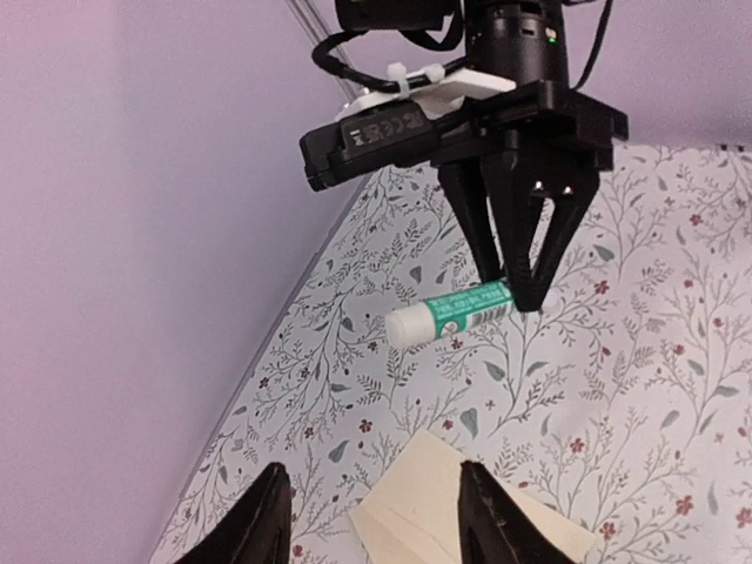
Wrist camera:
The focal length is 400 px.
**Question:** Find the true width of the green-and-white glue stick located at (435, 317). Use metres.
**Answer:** 0.017 metres

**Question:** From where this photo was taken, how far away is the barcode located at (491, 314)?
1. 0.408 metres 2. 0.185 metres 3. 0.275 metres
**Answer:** 2. 0.185 metres

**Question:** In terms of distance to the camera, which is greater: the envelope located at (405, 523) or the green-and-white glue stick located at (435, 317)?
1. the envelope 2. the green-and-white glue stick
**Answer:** 1. the envelope

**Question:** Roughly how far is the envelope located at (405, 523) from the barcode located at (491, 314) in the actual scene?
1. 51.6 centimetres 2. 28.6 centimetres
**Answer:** 2. 28.6 centimetres

